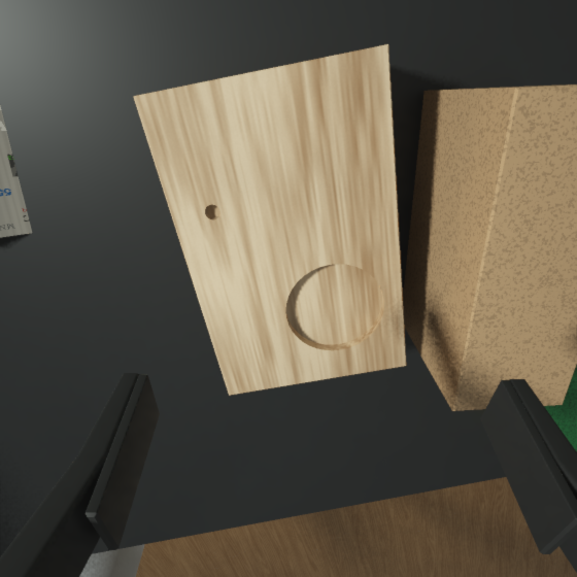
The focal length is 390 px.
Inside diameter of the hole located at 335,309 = 5.0 cm
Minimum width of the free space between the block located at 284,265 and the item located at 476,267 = 1.4 cm
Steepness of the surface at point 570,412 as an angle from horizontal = 0°
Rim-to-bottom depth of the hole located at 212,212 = 0.4 cm
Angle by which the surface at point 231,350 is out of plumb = 90°
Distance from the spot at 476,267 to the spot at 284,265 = 8.3 cm
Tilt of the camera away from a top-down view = 26°
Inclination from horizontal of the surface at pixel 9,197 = 37°
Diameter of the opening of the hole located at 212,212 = 0.7 cm
